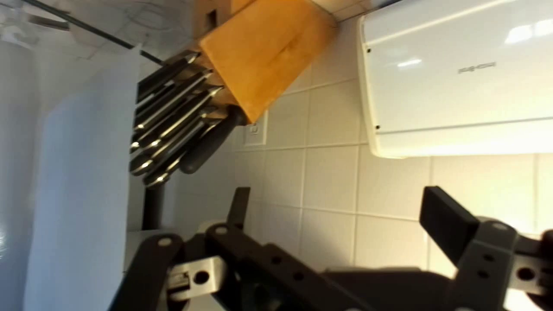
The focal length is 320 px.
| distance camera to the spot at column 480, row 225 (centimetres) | 11.7 |
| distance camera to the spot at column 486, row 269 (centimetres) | 8.6 |
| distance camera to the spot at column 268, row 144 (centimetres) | 69.8 |
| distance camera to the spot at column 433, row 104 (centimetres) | 34.5 |
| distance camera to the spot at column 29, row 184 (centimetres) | 74.9 |
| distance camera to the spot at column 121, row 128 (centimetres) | 28.1 |
